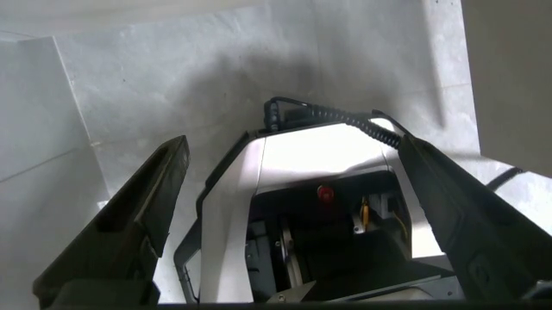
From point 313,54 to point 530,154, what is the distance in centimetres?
48.0

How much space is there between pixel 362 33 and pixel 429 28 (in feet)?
0.56

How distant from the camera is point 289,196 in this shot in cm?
49.9

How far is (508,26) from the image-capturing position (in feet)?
1.57

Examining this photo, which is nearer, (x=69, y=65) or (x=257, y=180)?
(x=257, y=180)

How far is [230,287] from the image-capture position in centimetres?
52.3

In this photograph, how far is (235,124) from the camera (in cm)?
69.0

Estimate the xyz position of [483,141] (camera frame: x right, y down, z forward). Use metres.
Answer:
(0.477, -0.039, 0.632)

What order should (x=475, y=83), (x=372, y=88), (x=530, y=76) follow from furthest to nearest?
1. (x=372, y=88)
2. (x=475, y=83)
3. (x=530, y=76)

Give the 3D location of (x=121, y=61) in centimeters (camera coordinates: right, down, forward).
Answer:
(-33.8, -21.5, 61.9)

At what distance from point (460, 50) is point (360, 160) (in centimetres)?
47.1

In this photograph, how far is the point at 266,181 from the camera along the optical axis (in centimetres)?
48.7

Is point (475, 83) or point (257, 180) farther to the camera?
point (475, 83)

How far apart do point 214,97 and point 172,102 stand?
97mm

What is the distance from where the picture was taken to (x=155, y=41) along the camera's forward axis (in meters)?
0.61

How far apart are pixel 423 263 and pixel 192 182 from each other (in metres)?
0.55

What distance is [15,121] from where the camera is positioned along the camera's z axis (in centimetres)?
46.7

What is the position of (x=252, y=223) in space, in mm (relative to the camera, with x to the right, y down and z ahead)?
(-40, 121, 524)

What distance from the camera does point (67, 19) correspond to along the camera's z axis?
0.40m

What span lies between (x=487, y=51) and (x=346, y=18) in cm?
29.2

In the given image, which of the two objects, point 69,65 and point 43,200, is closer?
point 43,200

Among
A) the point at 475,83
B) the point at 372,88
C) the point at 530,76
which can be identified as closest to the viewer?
the point at 530,76

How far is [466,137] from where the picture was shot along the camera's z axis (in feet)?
2.52
